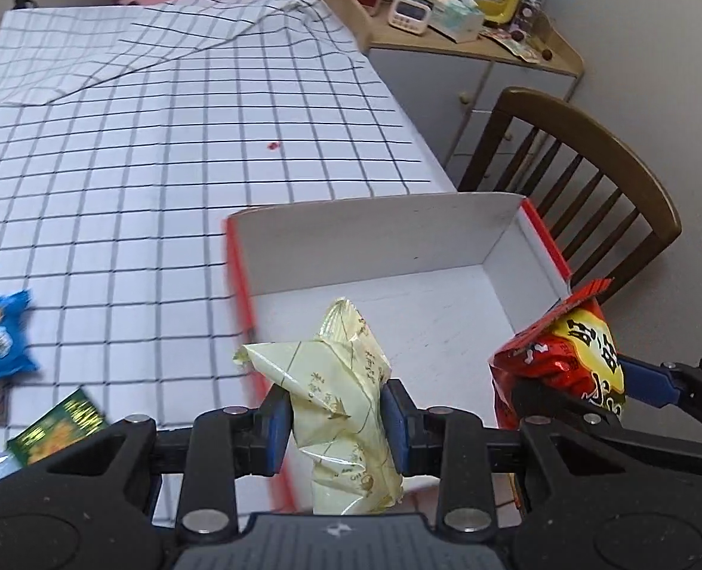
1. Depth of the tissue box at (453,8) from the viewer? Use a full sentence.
The tissue box at (453,8) has a depth from the camera of 76 centimeters.
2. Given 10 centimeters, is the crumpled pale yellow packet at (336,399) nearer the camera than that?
No
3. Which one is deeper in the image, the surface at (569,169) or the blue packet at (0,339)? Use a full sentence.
Of the blue packet at (0,339) and the surface at (569,169), the one farther from the camera is the surface at (569,169).
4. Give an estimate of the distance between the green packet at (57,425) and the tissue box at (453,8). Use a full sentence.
The estimated distance from the tissue box at (453,8) to the green packet at (57,425) is 93 centimeters.
